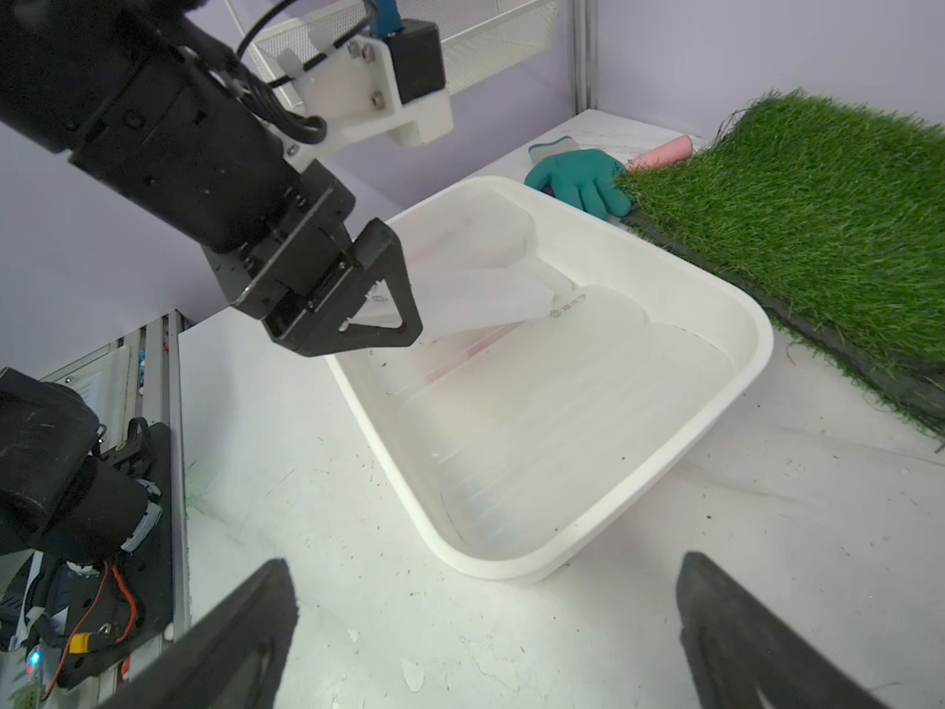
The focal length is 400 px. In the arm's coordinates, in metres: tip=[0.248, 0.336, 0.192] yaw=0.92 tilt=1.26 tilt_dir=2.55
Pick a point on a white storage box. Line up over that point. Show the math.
White storage box: pixel (527, 425)
Where the gripper would land: (543, 692)
Error right in the image ~ 0.006 m (measured in the arm's xy plane; from this camera angle, the point appears left of the landing spot)
Error up in the image ~ 0.143 m
Image right, in the arm's axes = (cos(yaw), sin(yaw)) = (cos(0.92), sin(0.92)) = (0.606, 0.796)
Image up, in the arm's axes = (-sin(yaw), cos(yaw)) = (-0.796, 0.606)
Move = error right * image right + error up * image up = 0.006 * (0.606, 0.796) + 0.143 * (-0.796, 0.606) = (-0.110, 0.091) m
New position = tip + move = (0.248, 0.336) + (-0.110, 0.091) = (0.138, 0.427) m
Length of the move = sqrt((-0.110)**2 + 0.091**2) = 0.143 m
Already lined up (within 0.02 m)? 0.143 >= 0.02, so no
